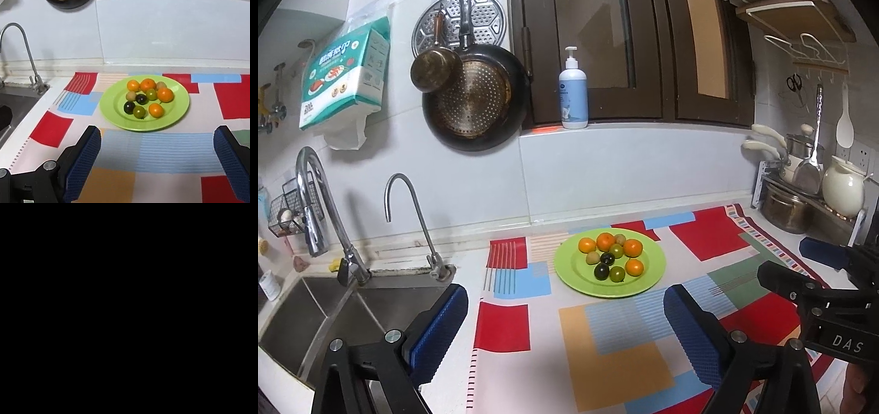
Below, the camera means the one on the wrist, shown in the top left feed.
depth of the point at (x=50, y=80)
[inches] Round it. 25 in
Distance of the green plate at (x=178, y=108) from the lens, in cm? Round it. 41 cm
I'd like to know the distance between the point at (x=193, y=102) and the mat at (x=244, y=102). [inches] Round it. 6 in
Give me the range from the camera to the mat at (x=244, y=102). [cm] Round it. 41 cm
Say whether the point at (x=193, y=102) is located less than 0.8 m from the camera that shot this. yes
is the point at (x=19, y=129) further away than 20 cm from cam yes
